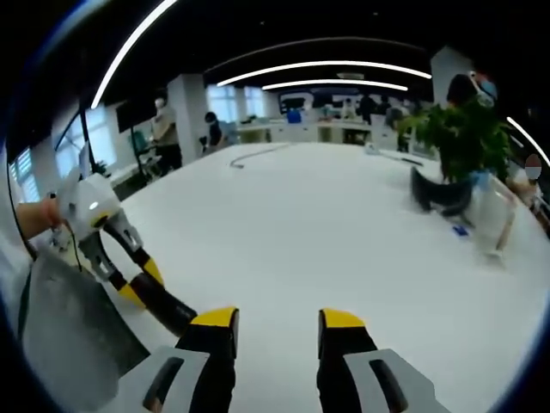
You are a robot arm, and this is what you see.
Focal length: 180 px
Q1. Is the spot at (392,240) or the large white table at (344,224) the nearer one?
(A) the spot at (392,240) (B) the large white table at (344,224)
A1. (A)

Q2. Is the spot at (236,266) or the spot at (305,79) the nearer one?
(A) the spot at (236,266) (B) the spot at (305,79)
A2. (A)

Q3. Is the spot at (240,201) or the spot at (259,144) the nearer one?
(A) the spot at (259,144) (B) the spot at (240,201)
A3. (B)

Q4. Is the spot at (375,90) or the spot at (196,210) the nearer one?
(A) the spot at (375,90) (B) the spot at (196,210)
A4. (B)

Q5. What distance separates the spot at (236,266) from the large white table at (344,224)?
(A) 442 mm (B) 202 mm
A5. (B)

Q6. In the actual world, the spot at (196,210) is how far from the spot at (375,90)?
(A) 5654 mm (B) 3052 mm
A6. (A)

